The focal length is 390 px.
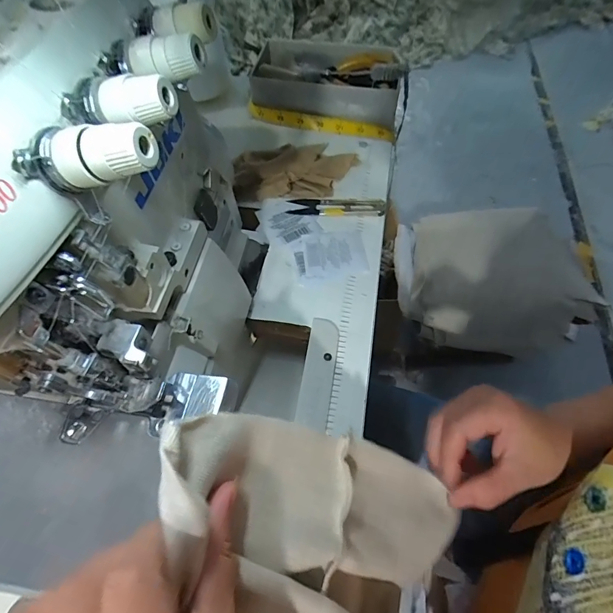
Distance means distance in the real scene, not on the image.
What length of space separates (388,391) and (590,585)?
273mm

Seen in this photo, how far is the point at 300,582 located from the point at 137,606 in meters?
0.102

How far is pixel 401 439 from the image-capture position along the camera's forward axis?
17.56 inches

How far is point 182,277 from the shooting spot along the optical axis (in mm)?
250

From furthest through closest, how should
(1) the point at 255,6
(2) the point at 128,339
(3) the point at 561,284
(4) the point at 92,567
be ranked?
(1) the point at 255,6
(3) the point at 561,284
(2) the point at 128,339
(4) the point at 92,567

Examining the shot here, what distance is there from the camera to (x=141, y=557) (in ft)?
0.455

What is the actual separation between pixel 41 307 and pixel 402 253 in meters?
0.828

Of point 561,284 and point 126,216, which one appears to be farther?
point 561,284

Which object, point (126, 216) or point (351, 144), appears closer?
point (126, 216)

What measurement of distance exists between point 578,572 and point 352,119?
484 millimetres

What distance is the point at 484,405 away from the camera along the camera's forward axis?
30.0cm

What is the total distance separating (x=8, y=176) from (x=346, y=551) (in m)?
0.233

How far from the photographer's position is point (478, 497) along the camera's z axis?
0.280m

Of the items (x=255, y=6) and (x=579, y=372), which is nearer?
(x=579, y=372)

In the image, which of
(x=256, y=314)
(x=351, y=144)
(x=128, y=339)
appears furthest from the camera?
(x=351, y=144)

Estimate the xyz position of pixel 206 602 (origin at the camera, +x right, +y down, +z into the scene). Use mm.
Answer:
(-40, 120, 159)

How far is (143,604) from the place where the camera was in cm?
13.0

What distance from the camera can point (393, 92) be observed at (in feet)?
1.448

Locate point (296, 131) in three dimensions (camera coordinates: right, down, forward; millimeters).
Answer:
(-12, -219, 489)

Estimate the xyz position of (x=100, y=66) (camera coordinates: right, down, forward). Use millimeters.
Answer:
(-95, -110, 181)

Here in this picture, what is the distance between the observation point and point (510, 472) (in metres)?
0.286

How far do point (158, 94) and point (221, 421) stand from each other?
14.9cm

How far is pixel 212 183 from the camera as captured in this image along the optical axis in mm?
303
